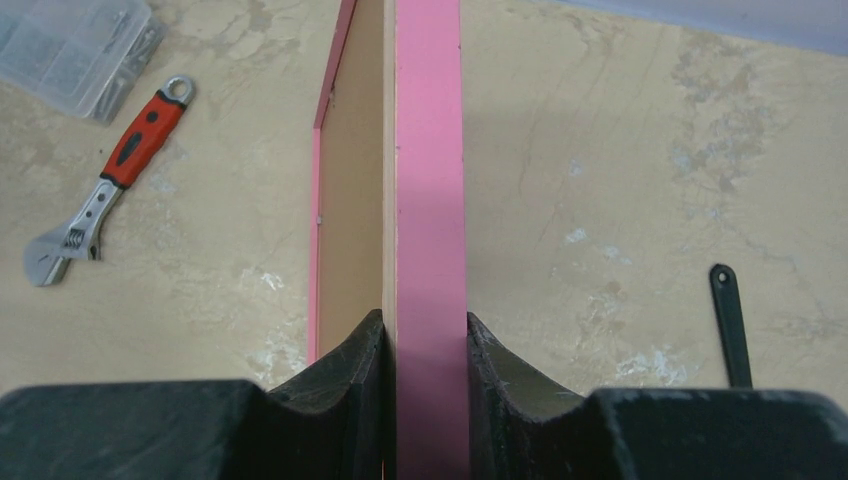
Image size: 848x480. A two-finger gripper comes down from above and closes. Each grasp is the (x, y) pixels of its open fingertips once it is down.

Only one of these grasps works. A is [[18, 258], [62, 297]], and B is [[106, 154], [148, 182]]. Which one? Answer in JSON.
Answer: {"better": "B", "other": "slips"}

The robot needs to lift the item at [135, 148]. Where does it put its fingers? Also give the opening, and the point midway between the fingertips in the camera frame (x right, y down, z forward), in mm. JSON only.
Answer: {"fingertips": [[100, 163], [137, 198]], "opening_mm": 57, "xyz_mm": [-325, -67, 444]}

